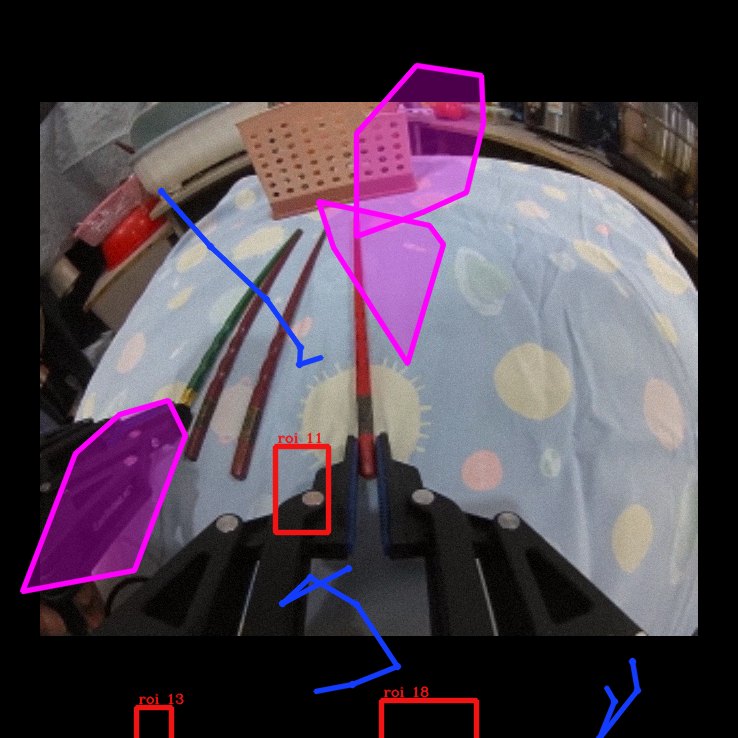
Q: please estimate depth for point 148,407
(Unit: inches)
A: 6.4
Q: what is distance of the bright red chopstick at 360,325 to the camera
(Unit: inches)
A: 6.5
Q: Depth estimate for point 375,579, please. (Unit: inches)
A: 3.6
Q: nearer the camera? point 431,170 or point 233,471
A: point 233,471
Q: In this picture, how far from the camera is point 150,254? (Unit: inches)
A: 19.9
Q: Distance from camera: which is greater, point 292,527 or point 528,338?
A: point 528,338
